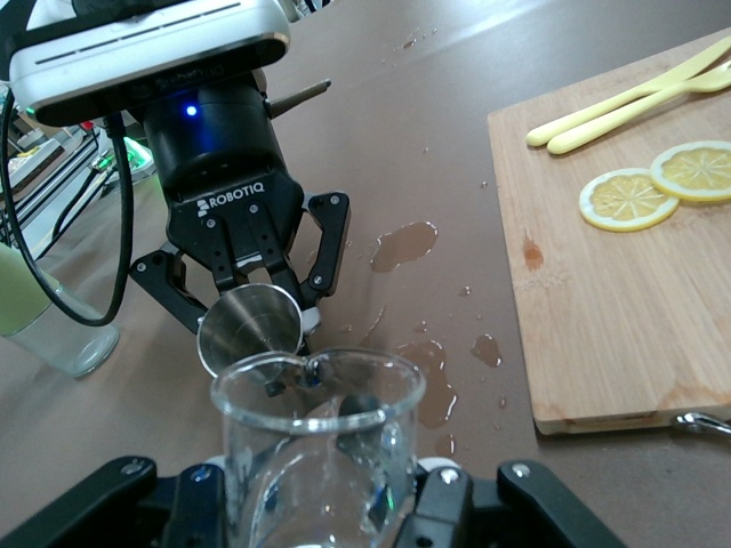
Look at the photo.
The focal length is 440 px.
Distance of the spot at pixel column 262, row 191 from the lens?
approximately 23.9 cm
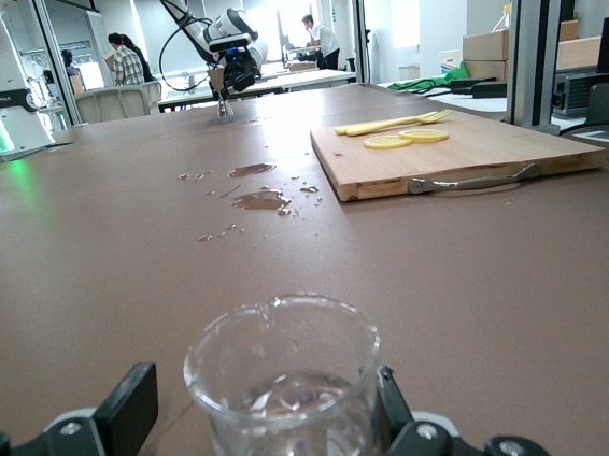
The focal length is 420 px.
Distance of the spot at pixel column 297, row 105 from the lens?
approximately 120.3 cm
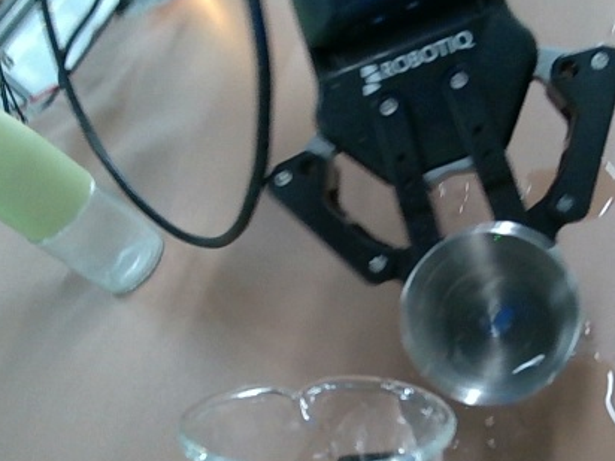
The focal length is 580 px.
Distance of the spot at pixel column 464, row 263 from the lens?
approximately 17.5 cm
